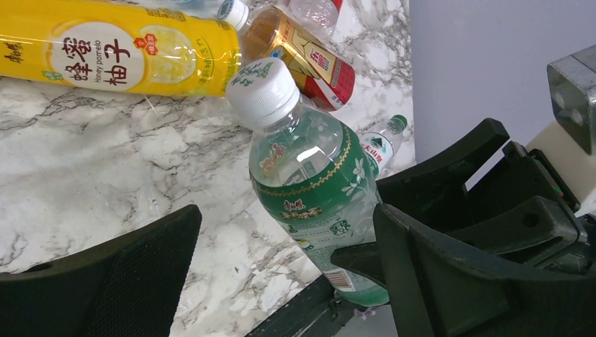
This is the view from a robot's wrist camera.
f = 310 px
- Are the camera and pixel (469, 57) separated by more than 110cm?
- No.
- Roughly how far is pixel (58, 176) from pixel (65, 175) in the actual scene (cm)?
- 0.5cm.
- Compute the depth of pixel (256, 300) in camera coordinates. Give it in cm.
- 39.7cm.
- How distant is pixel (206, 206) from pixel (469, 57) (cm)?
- 60.5cm.
